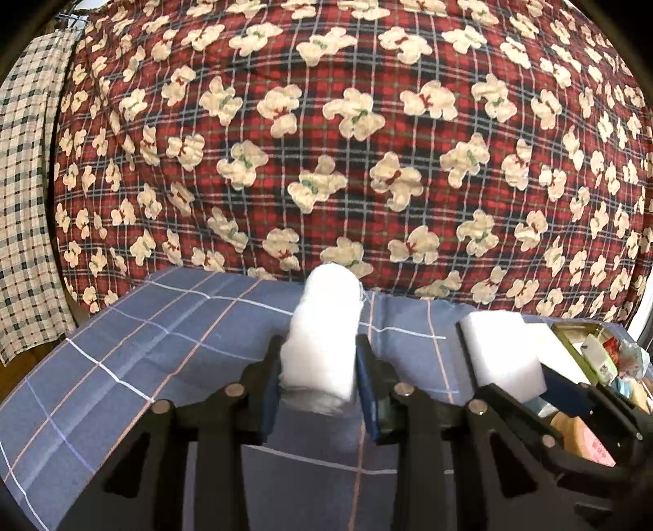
For this image, determine the depth of the blue checked cloth @ <143, 339>.
Answer: 9.0 in
For this image, determine the depth of the white soft roll @ <325, 335>.
Answer: 4.1 in
For this image, determine the depth of the spot at <398, 415>.
Answer: 2.7 in
For this image, determine the depth of the spot at <434, 126>.
Answer: 9.7 in
For this image, determine the depth of the spot at <250, 280>.
Answer: 15.2 in
